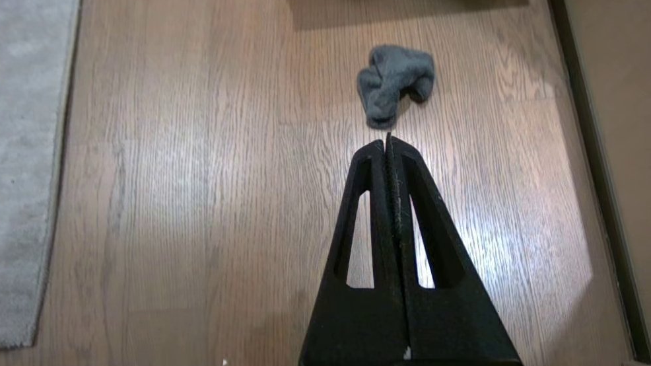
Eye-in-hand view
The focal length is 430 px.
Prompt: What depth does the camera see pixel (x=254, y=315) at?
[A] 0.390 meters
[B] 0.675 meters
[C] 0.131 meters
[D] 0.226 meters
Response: B

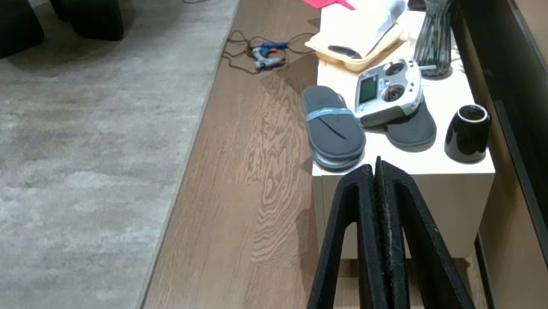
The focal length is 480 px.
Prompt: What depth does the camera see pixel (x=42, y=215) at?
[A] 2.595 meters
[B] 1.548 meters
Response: B

